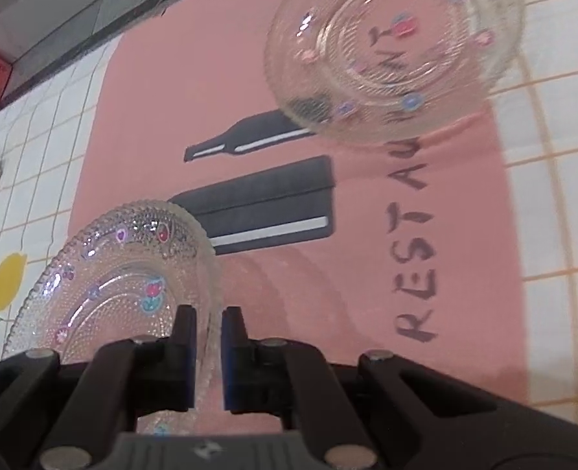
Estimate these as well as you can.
Of the surface at (126, 369) and the surface at (24, 55), the one nearer the lens is the surface at (126, 369).
The distance of the surface at (24, 55) from the surface at (197, 111) is about 177 cm.
The camera sees the surface at (185, 389) at a depth of 9 cm.
The distance from the camera to the surface at (197, 111) is 31 cm.
The front-to-back separation from the surface at (351, 257) back to the surface at (13, 207) is 19 cm.
